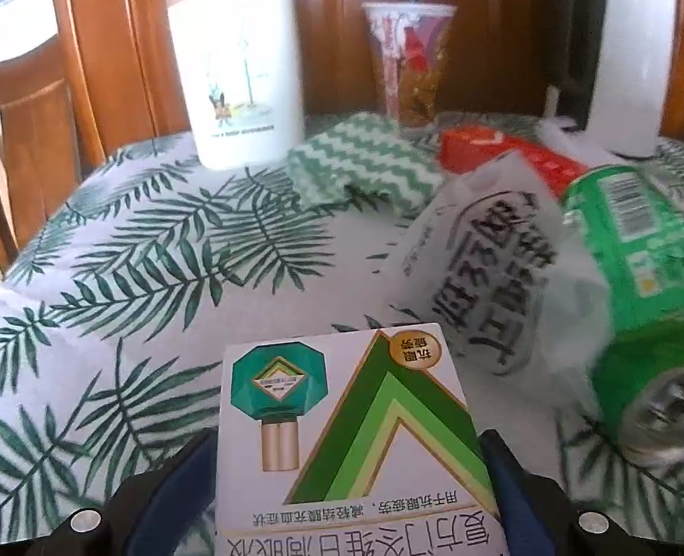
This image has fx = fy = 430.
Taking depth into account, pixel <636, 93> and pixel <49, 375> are 54 centimeters apart.
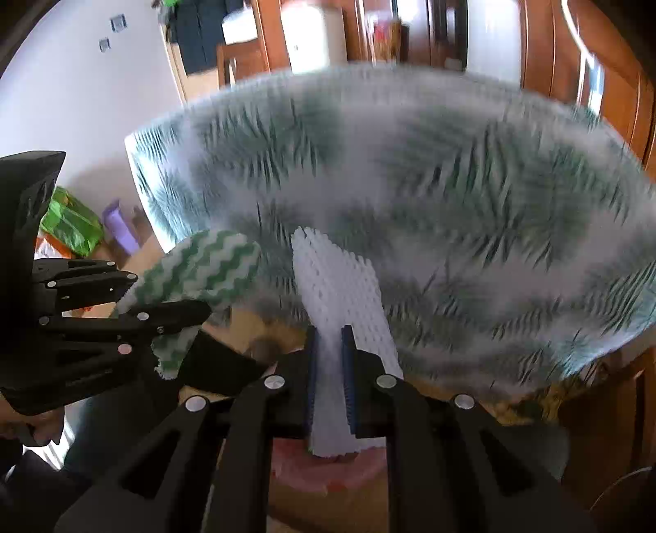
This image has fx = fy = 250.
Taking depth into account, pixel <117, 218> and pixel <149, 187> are 120 centimeters apart.
